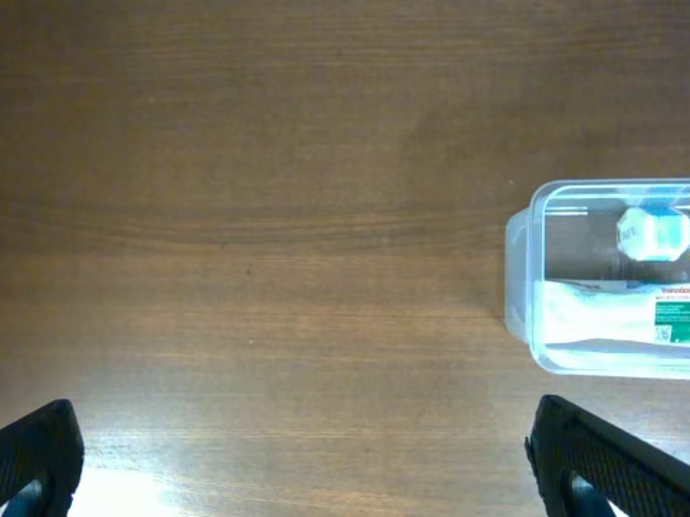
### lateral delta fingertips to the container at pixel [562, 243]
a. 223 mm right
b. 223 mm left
a. 223 mm right

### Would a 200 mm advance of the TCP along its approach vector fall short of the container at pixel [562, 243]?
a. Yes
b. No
a. Yes

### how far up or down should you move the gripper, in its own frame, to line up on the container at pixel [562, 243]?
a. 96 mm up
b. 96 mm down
b. 96 mm down

